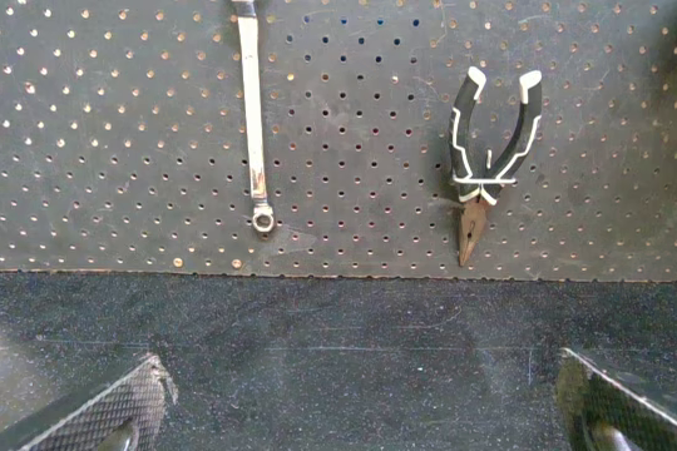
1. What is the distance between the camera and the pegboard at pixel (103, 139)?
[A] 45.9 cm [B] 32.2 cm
B
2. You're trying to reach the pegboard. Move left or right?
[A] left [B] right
A
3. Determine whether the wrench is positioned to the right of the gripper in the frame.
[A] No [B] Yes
A
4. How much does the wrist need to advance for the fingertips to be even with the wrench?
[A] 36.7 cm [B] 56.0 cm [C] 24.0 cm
C
